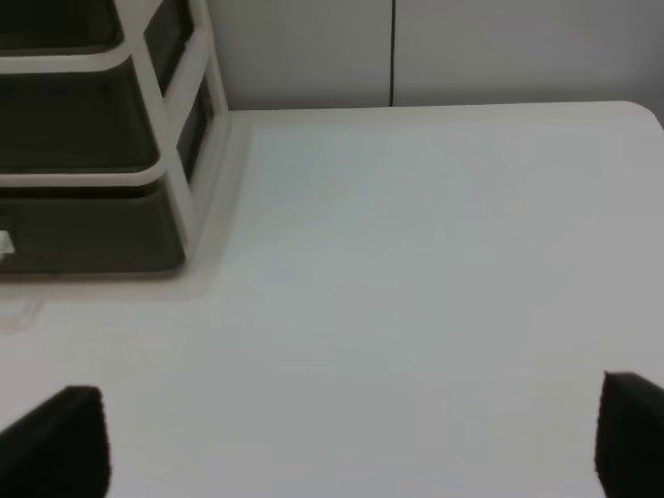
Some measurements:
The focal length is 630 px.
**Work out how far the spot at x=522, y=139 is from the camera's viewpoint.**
Close to 0.632 metres.

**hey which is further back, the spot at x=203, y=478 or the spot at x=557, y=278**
the spot at x=557, y=278

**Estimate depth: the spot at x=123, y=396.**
Maybe 0.426 metres.

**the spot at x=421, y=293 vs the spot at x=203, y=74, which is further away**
Farther: the spot at x=203, y=74

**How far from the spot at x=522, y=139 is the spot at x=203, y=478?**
Roughly 0.440 metres in a straight line.

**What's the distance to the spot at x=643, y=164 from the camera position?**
It's 0.601 metres away.

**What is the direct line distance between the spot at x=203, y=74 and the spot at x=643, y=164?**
They're about 0.426 metres apart.

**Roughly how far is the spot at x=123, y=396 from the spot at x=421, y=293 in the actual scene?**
Around 0.227 metres.

